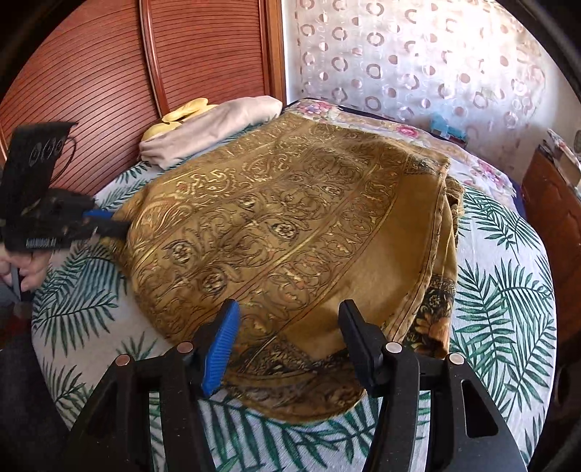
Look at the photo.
**From this vantage point, how far off is point (467, 127) (metres)? No need to be exact.**
1.20m

**In this picture, how far from the camera is point (368, 422) (metres)? No need to be exact.**
0.09m

**Could you estimate how far point (369, 90) is from the camera (metres)? No need to be exact.**
1.50m

